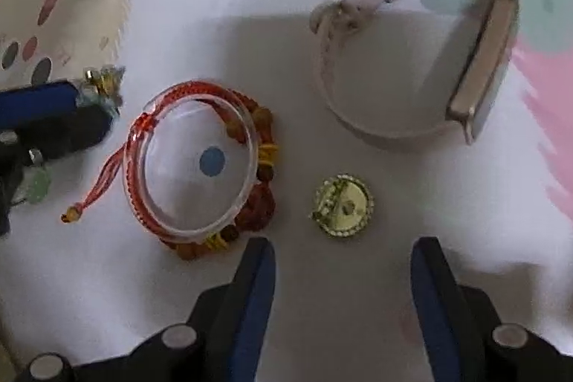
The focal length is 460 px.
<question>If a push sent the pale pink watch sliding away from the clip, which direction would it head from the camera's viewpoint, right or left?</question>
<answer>right</answer>
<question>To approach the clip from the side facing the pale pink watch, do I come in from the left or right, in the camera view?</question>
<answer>right</answer>
